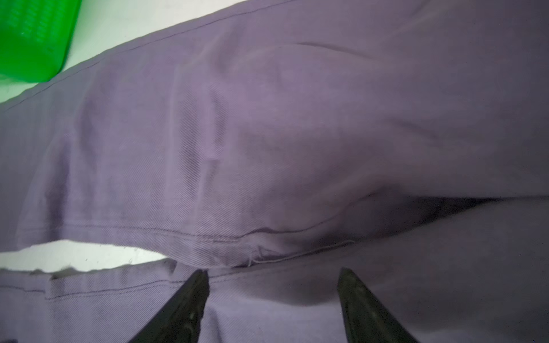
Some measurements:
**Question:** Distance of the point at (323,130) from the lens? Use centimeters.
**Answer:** 14.7 centimeters

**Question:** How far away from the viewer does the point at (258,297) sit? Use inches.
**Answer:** 5.3 inches

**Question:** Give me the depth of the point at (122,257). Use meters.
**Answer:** 0.192 meters

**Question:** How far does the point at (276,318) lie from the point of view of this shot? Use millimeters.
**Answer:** 138 millimeters

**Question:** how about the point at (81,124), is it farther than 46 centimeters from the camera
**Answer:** Nope

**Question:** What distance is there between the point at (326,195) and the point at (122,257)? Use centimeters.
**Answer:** 20.7 centimeters

